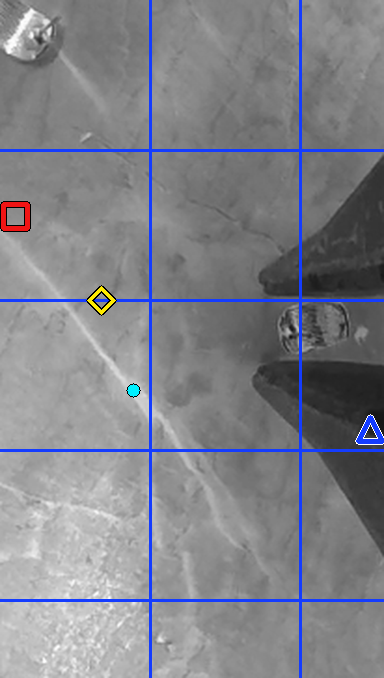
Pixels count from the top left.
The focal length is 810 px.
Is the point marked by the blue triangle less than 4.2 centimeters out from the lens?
No.
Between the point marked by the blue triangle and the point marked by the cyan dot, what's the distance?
Straight line: 7 centimeters.
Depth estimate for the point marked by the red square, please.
Around 14 centimeters.
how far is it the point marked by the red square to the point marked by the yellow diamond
About 2 centimeters.
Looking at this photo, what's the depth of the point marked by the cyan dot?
That's 15 centimeters.
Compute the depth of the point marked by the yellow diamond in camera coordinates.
The camera is 15 centimeters from the point marked by the yellow diamond.
